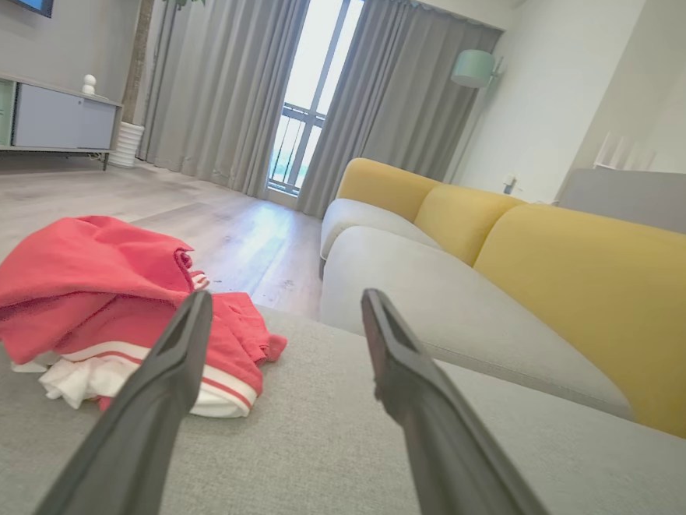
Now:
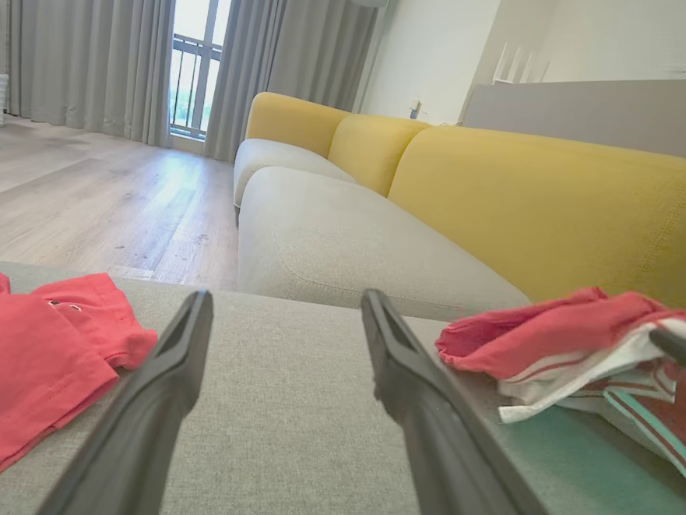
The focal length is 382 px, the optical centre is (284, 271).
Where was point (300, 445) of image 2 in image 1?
[387, 436]
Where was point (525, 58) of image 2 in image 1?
[631, 146]
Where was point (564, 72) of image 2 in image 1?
[674, 162]
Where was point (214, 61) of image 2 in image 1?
[316, 128]
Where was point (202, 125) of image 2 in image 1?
[297, 182]
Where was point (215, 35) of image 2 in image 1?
[320, 105]
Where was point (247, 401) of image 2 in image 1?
[347, 400]
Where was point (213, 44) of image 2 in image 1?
[318, 112]
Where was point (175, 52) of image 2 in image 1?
[283, 118]
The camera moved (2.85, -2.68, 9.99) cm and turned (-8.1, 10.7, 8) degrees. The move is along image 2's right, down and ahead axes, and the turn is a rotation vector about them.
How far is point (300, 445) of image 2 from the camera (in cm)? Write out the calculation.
Match in image 1: (387, 436)
Lens distortion: small
Without the rotation = (387, 436) rotated by (8.1, -10.7, -8) degrees = (327, 361)
Disparity in y = 361 − 445 = -84 px
Pixels from centre = 361 − 271 = 90 px
Depth = (focal length × move down − pixels from centre × move ahead) ÷ disparity = (382 × (-2.68) − 90 × 9.99) ÷ (-84) = (-1023.76 − 899.1) ÷ (-84) = -1922.86 ÷ (-84) = 22.9 cm
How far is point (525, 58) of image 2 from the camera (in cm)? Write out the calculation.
Match in image 1: (631, 146)
Lens distortion: too large to triangulate
Depth ≈ 166.1 cm
